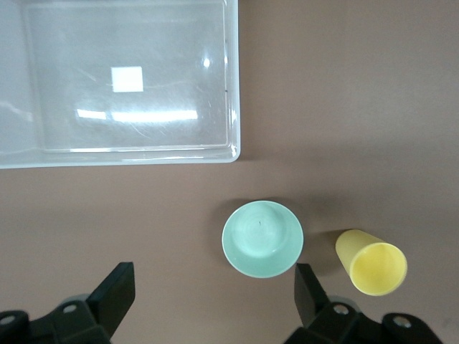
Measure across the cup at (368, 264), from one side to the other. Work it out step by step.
Real size ≈ 7.5 cm
Edges: (357, 288), (380, 239)
Size in the image = √((380 - 357)² + (288 - 239)²) = 54 px
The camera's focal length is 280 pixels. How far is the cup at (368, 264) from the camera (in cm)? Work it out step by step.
Distance from the camera = focal length · real size / size in the image = 280 · 7.5 / 54 = 38.9 cm
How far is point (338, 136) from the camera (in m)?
0.429
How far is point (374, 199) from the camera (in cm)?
44.5
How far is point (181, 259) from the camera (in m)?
0.459
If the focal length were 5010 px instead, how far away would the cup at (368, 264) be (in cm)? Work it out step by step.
Distance from the camera = focal length · real size / size in the image = 5010 · 7.5 / 54 = 695.8 cm
